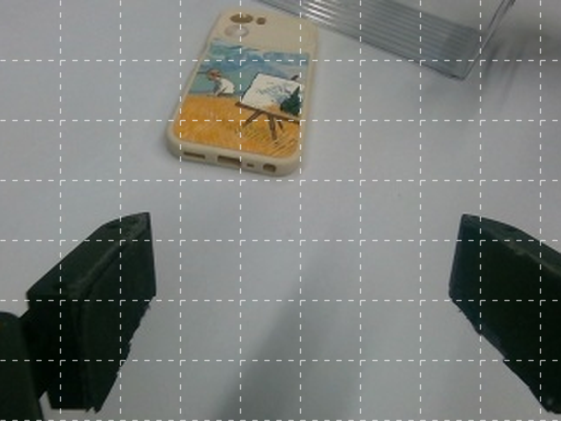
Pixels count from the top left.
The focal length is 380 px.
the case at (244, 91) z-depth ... 243 millimetres
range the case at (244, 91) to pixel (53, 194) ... 127 millimetres
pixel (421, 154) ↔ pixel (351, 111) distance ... 56 millimetres
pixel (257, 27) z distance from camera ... 294 millimetres
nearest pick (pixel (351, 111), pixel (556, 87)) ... pixel (351, 111)
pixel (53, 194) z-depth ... 195 millimetres
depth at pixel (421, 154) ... 249 millimetres
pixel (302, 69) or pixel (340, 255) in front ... pixel (340, 255)
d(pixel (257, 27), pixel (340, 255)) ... 198 millimetres
